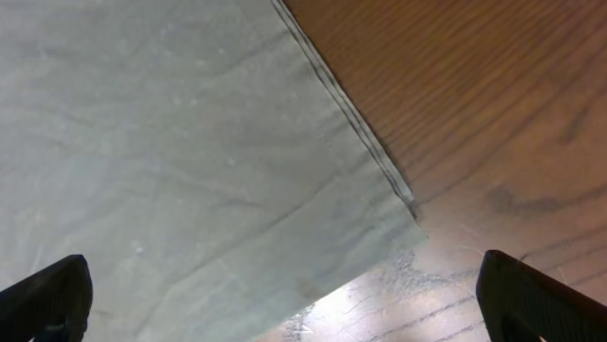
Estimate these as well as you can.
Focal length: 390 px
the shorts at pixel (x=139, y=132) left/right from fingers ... Left 3.5 inches
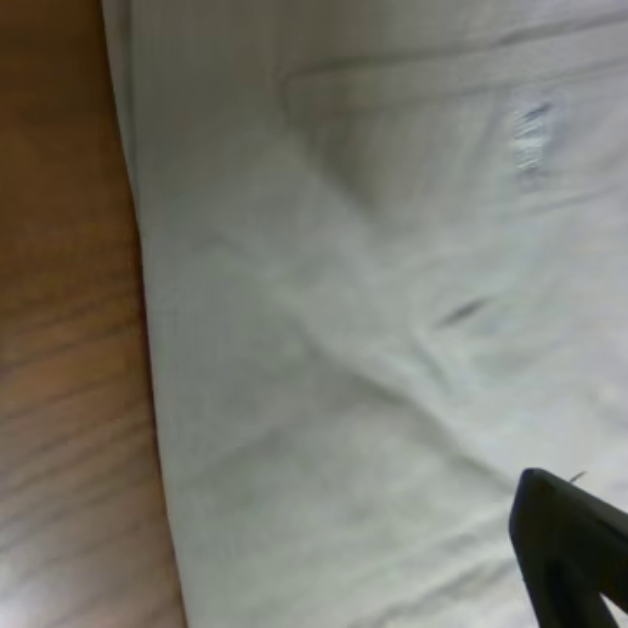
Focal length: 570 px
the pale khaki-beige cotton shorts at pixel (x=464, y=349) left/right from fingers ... Right 2.7 inches
